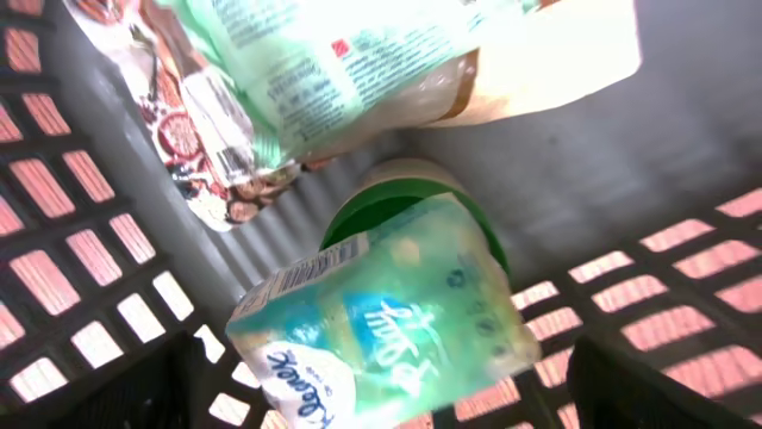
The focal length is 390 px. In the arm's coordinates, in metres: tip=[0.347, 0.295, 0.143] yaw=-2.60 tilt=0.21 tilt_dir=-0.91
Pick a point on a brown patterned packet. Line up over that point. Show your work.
Brown patterned packet: at (189, 131)
Where the gripper would land: (379, 338)
Error right in the image ~ -0.091 m
Error up in the image ~ 0.049 m
Image right, in the arm's axes = (cos(yaw), sin(yaw)) = (cos(-2.60), sin(-2.60)) = (-0.857, -0.516)
Image up, in the arm's axes = (-sin(yaw), cos(yaw)) = (0.516, -0.857)
Move = error right * image right + error up * image up = -0.091 * (-0.857, -0.516) + 0.049 * (0.516, -0.857) = (0.103, 0.005) m
New position = tip + move = (0.347, 0.295) + (0.103, 0.005) = (0.450, 0.300) m
Distance to move = sqrt(0.103**2 + 0.005**2) = 0.103 m
Lined up already (within 0.02 m)? 0.103 >= 0.02, so no
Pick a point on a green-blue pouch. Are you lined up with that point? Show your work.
Green-blue pouch: at (381, 322)
Where the gripper would land: (379, 338)
Error right in the image ~ 0.002 m
Error up in the image ~ 0.005 m
Image right, in the arm's axes = (cos(yaw), sin(yaw)) = (cos(-2.60), sin(-2.60)) = (-0.857, -0.516)
Image up, in the arm's axes = (-sin(yaw), cos(yaw)) = (0.516, -0.857)
Move = error right * image right + error up * image up = 0.002 * (-0.857, -0.516) + 0.005 * (0.516, -0.857) = (0.001, -0.005) m
New position = tip + move = (0.347, 0.295) + (0.001, -0.005) = (0.348, 0.290) m
Distance to move = sqrt(0.001**2 + (-0.005)**2) = 0.005 m
Lined up (within 0.02 m)? 0.005 < 0.02, so yes
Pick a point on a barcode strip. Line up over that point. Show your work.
Barcode strip: at (303, 277)
Where the gripper would land: (379, 338)
Error right in the image ~ -0.022 m
Error up in the image ~ 0.011 m
Image right, in the arm's axes = (cos(yaw), sin(yaw)) = (cos(-2.60), sin(-2.60)) = (-0.857, -0.516)
Image up, in the arm's axes = (-sin(yaw), cos(yaw)) = (0.516, -0.857)
Move = error right * image right + error up * image up = -0.022 * (-0.857, -0.516) + 0.011 * (0.516, -0.857) = (0.025, 0.002) m
New position = tip + move = (0.347, 0.295) + (0.025, 0.002) = (0.372, 0.297) m
Distance to move = sqrt(0.025**2 + 0.002**2) = 0.025 m
Lined up already (within 0.02 m)? 0.025 >= 0.02, so no
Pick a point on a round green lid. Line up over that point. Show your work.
Round green lid: at (381, 204)
Where the gripper would land: (379, 338)
Error right in the image ~ 0.000 m
Error up in the image ~ 0.029 m
Image right, in the arm's axes = (cos(yaw), sin(yaw)) = (cos(-2.60), sin(-2.60)) = (-0.857, -0.516)
Image up, in the arm's axes = (-sin(yaw), cos(yaw)) = (0.516, -0.857)
Move = error right * image right + error up * image up = 0.000 * (-0.857, -0.516) + 0.029 * (0.516, -0.857) = (0.015, -0.025) m
New position = tip + move = (0.347, 0.295) + (0.015, -0.025) = (0.362, 0.270) m
Distance to move = sqrt(0.015**2 + (-0.025)**2) = 0.029 m
Lined up already (within 0.02 m)? 0.029 >= 0.02, so no
